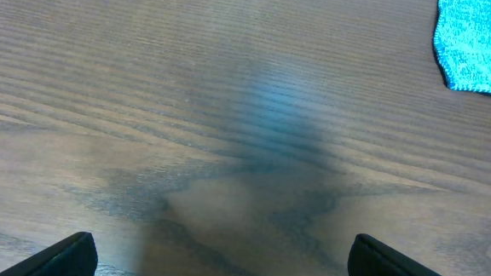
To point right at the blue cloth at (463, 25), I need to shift 8.0 inches right and 2.5 inches up.
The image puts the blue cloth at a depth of 9.0 inches.
